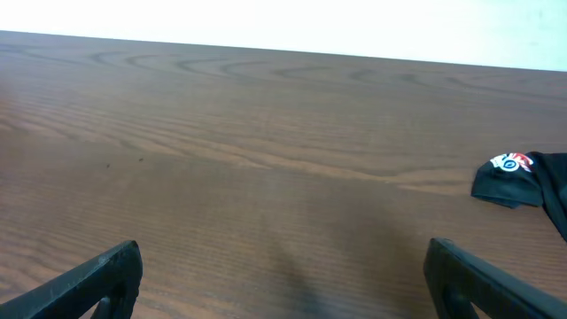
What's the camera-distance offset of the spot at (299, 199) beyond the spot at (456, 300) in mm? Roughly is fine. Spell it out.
Two hundred twenty-two millimetres
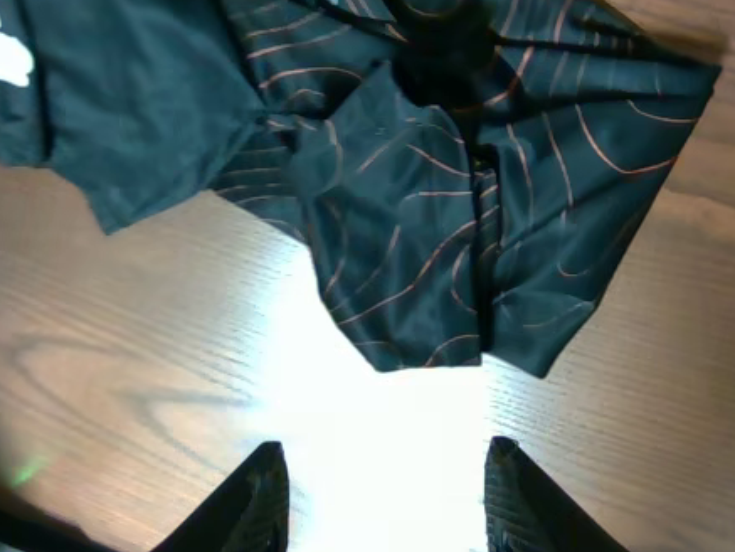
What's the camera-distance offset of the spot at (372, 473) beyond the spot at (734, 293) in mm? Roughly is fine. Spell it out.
Ninety-nine millimetres
